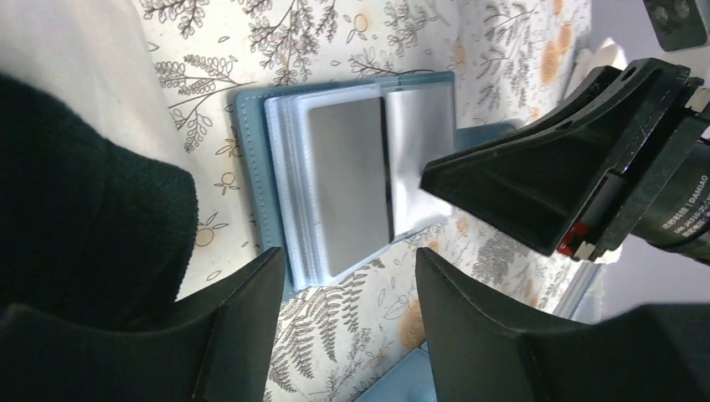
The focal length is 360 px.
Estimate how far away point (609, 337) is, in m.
0.041
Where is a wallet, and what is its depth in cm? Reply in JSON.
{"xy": [341, 140], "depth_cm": 18.1}
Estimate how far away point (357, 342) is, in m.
0.239
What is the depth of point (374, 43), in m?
0.200
